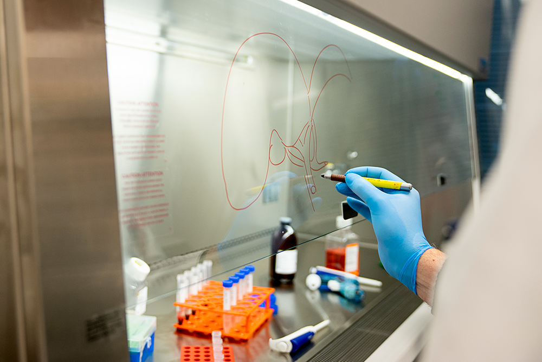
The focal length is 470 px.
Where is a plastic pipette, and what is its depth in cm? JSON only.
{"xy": [346, 275], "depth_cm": 127.5}
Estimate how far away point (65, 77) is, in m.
0.550
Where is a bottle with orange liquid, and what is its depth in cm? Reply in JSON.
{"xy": [343, 248], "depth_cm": 135.5}
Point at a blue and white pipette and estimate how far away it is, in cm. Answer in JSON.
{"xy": [296, 338], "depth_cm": 93.2}
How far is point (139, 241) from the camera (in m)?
0.654
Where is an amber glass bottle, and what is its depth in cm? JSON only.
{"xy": [283, 253], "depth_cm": 120.1}
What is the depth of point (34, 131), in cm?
53.1
